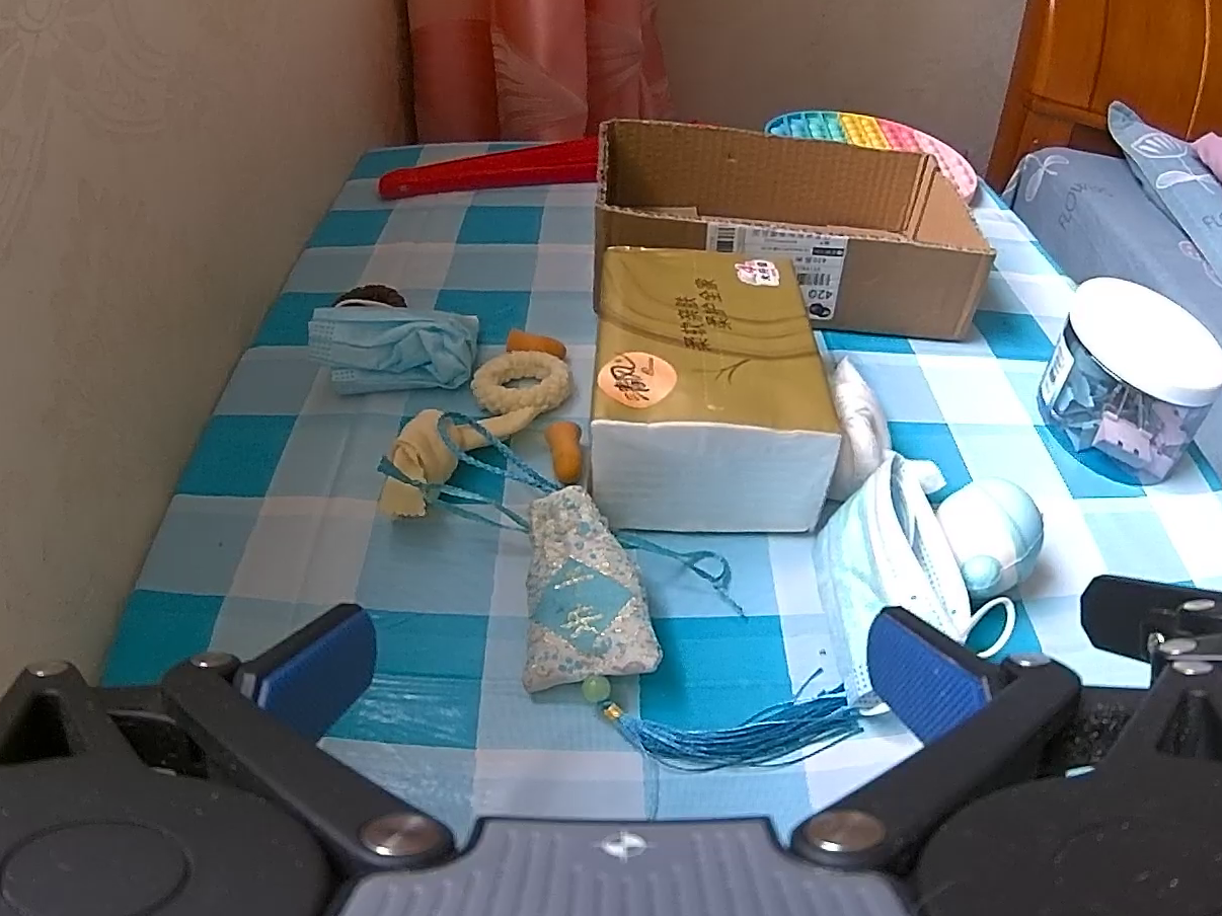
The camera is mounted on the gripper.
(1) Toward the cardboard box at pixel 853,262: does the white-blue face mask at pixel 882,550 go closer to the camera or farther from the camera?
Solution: Farther
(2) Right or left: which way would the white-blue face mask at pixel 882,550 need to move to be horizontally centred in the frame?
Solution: Left
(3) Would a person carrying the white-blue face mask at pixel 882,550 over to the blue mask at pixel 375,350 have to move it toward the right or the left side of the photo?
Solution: Left
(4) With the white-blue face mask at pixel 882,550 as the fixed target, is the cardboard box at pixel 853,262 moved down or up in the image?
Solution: Down
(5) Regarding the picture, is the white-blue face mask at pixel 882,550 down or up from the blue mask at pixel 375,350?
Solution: Down
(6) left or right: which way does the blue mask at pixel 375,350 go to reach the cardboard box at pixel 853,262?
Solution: Right
